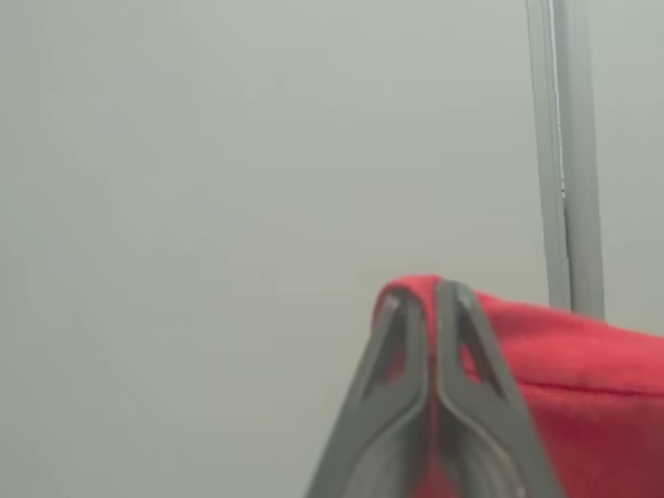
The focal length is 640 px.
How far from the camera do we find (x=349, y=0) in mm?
635

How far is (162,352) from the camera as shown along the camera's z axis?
0.65 metres

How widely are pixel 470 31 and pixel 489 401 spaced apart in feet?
2.13

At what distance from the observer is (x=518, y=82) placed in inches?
26.72

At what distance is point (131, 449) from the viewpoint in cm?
65.0

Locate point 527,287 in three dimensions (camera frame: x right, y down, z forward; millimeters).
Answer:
(226, 44, 705)

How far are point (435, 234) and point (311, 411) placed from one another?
0.23 m

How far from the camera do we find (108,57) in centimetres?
60.4

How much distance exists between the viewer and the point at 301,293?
26.17 inches

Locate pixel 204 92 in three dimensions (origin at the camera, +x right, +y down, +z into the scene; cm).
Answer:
(-11.6, -14.7, 62.1)

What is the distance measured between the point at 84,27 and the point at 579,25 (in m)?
0.51

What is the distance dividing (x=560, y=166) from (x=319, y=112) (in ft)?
0.94

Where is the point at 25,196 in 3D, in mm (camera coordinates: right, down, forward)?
(-266, -47, 608)

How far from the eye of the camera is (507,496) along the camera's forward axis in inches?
2.55

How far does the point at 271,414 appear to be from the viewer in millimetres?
669

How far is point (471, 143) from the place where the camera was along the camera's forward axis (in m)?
0.68

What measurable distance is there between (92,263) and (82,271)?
0.038 ft

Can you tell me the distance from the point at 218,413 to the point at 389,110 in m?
0.35
